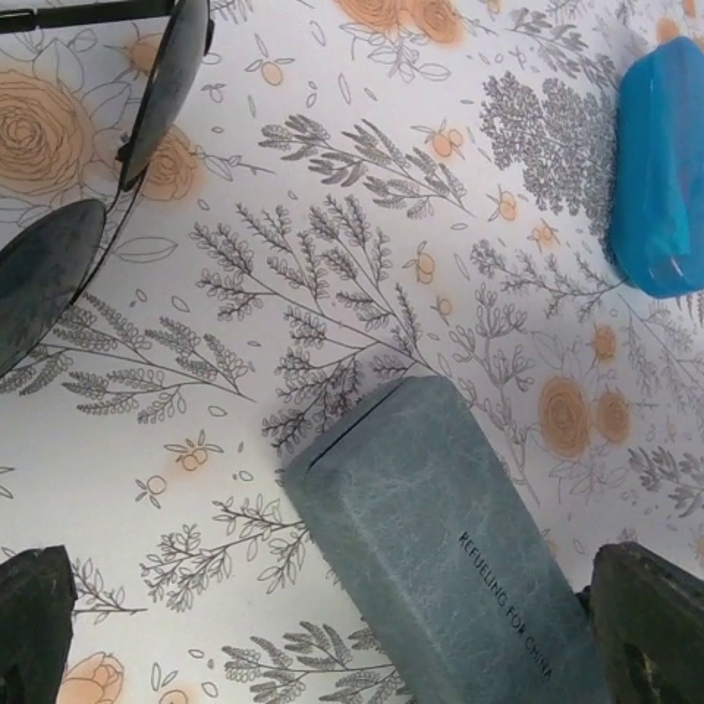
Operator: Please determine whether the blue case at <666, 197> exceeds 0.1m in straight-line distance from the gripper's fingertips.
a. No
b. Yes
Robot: b
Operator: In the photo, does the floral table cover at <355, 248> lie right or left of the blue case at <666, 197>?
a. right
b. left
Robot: b
